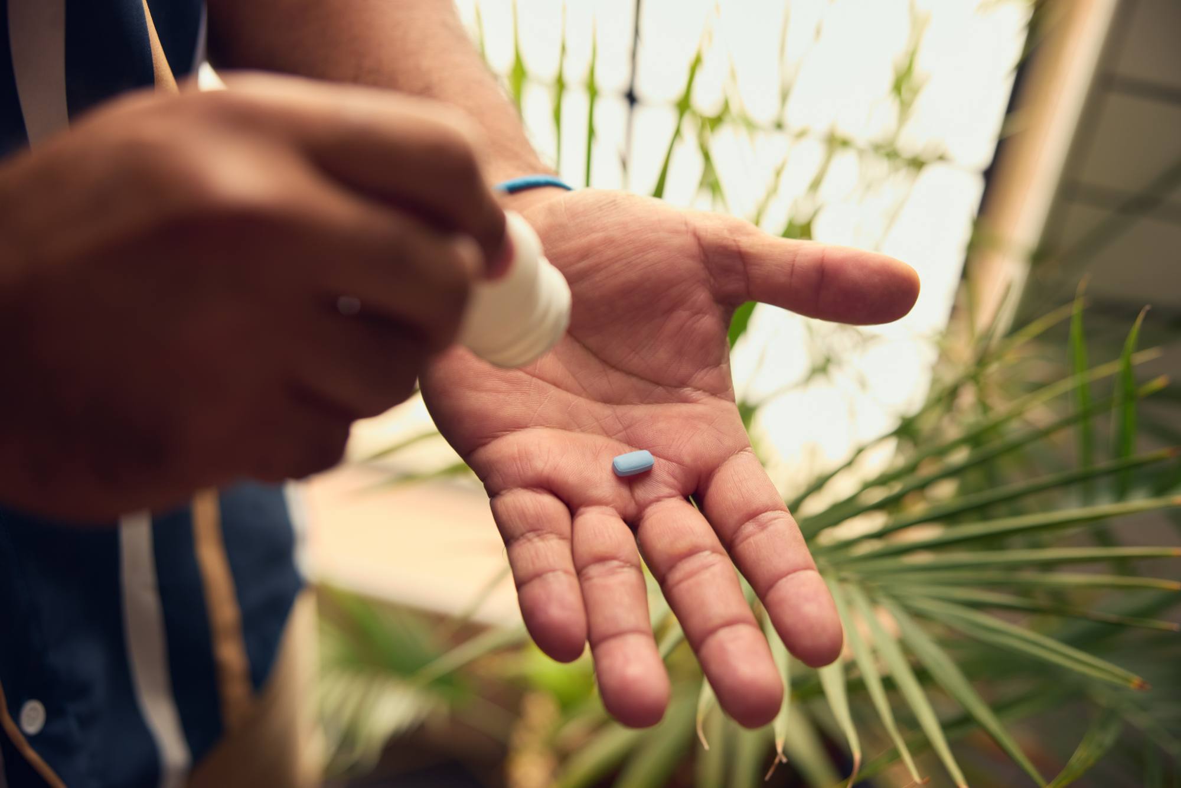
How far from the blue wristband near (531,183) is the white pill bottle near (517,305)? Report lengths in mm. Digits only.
145
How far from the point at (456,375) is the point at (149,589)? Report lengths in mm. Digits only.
163
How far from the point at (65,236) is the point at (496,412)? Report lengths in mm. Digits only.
171
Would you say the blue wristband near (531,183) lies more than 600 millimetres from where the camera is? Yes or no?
No
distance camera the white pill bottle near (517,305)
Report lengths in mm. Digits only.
246
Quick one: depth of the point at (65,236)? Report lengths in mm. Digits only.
179
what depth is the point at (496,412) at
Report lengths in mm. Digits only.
331
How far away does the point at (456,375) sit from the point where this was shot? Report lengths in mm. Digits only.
340
